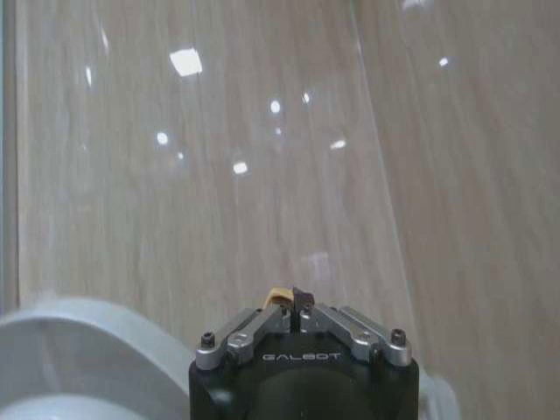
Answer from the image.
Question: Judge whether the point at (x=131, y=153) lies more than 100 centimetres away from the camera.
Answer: No

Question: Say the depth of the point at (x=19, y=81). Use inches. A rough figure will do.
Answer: I'd estimate 31 inches.

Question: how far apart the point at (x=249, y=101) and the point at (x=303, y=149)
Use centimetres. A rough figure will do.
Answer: Roughly 17 centimetres.

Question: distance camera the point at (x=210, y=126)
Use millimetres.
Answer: Approximately 732 millimetres.

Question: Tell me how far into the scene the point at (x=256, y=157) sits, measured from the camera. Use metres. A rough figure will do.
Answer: 0.72 metres or so.

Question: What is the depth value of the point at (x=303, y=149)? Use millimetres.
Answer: It's about 714 millimetres away.

